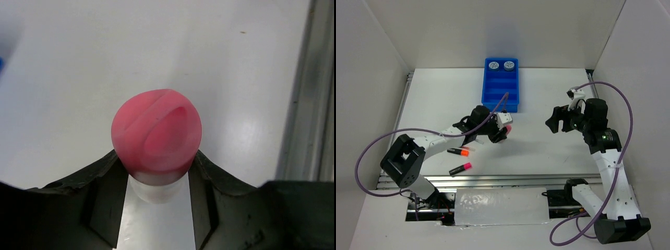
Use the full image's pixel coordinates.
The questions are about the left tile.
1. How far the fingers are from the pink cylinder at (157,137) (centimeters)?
5.8 cm
